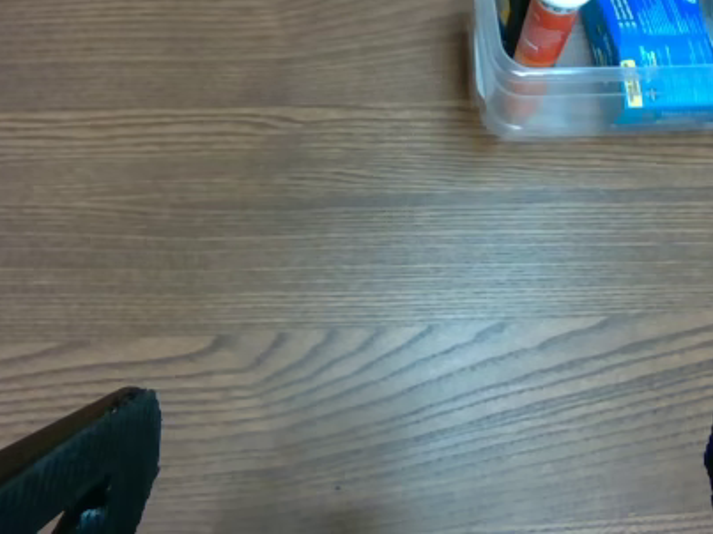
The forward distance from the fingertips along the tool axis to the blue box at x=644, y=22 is 36.5 cm.
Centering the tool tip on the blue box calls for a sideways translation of 15.4 cm to the right.
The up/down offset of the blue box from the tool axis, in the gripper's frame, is 1.7 cm up.
